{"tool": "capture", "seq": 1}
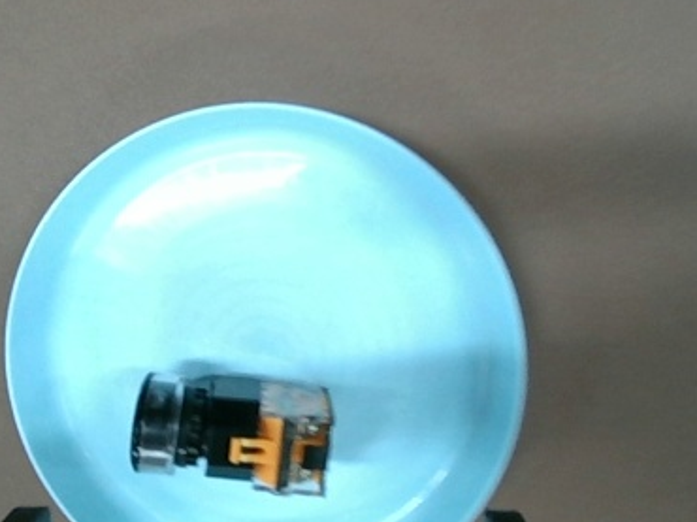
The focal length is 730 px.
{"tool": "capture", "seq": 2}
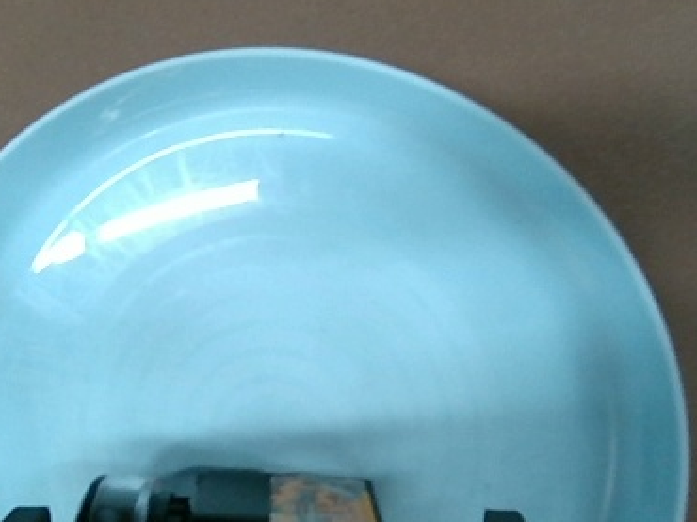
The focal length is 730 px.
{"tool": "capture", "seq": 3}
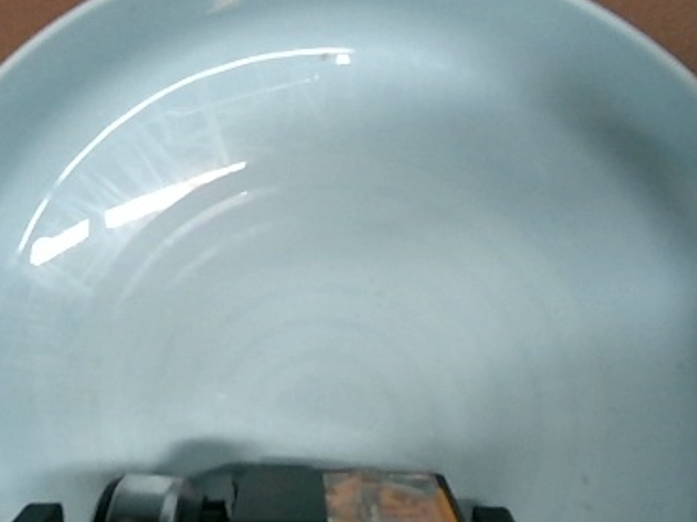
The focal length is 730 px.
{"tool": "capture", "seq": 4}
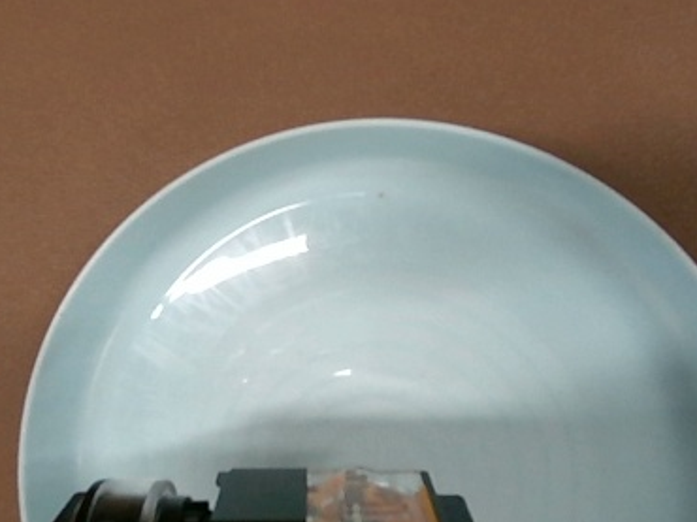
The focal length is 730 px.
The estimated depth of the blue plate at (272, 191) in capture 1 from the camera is 26 centimetres.
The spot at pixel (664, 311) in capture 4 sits 17 centimetres from the camera.
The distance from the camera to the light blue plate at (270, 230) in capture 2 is 17 centimetres.
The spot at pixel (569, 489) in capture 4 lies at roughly 18 centimetres from the camera.
